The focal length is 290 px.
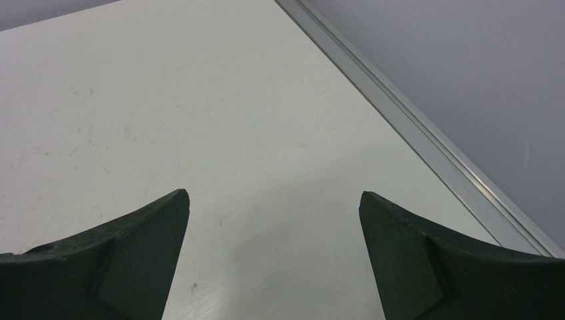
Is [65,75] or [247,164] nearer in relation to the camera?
[247,164]

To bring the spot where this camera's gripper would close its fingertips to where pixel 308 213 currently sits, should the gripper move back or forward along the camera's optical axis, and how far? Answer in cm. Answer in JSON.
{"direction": "forward", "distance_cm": 9.0}

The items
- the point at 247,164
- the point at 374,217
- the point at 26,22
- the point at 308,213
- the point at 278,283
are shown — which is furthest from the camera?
the point at 26,22

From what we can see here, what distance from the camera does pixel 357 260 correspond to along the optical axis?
0.218 m

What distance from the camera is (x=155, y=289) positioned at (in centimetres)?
10.8

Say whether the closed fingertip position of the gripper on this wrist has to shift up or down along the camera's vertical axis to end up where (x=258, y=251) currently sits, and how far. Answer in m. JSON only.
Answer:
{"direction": "down", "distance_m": 0.053}

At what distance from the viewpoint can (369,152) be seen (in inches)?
10.65

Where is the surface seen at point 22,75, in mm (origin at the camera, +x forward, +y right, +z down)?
(334, -301, -98)

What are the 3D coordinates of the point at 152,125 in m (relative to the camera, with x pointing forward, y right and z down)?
(0.292, -0.130, -0.034)

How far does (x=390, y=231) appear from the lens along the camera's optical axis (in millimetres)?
110

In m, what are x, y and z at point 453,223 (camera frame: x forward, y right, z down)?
(0.233, 0.141, 0.052)

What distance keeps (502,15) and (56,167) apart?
0.406m

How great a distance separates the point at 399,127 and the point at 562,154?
12.7cm

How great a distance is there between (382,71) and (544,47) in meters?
0.172

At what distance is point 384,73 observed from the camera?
0.367m

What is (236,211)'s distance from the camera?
0.791 feet

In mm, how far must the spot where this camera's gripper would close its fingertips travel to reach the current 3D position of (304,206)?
99

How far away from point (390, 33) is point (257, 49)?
159 mm

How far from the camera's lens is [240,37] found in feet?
1.208

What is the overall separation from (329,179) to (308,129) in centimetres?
5.7

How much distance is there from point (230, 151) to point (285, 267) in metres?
0.118

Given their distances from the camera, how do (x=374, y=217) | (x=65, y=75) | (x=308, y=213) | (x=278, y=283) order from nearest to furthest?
(x=374, y=217) → (x=278, y=283) → (x=308, y=213) → (x=65, y=75)

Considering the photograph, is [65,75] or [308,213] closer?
[308,213]

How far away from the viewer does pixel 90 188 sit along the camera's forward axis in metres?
0.254

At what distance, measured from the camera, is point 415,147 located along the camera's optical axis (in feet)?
0.935

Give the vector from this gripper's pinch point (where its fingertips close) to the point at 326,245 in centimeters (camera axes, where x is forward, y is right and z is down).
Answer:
(7.5, 3.9, 4.8)

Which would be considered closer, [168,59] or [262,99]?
[262,99]
